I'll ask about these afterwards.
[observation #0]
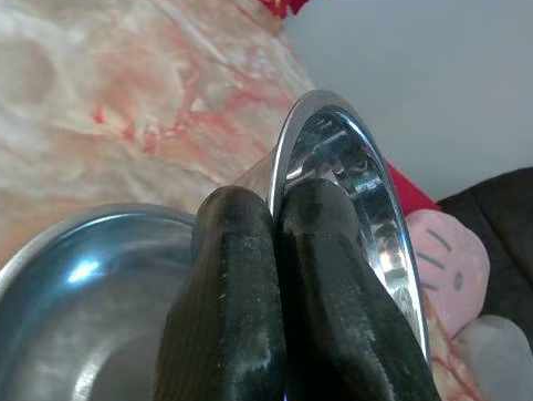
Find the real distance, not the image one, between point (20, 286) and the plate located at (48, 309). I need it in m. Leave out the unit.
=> 0.020
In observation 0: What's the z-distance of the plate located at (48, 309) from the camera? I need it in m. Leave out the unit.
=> 0.170
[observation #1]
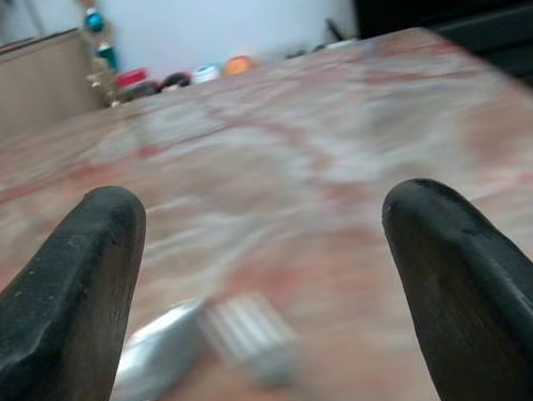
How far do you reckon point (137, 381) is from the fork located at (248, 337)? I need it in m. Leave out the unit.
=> 0.056
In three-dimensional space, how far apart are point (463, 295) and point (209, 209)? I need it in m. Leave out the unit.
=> 0.299
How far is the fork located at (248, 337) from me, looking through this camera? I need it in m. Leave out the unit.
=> 0.222
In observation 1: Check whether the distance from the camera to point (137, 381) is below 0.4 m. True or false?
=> True.
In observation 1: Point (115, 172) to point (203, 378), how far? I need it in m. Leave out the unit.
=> 0.357
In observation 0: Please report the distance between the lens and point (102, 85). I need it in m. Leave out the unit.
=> 0.299
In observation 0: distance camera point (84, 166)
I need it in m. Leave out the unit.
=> 0.241
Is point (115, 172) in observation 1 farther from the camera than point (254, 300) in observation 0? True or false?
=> True.
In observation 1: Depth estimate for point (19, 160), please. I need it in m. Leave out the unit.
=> 0.706
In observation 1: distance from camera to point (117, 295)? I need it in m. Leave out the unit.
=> 0.080
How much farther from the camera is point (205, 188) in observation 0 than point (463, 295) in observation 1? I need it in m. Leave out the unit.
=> 0.247
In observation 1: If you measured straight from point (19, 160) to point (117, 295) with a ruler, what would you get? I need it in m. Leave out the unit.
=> 0.736
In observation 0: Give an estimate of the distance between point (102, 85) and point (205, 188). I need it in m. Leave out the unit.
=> 0.100
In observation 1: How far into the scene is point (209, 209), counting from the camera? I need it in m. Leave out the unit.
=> 0.362
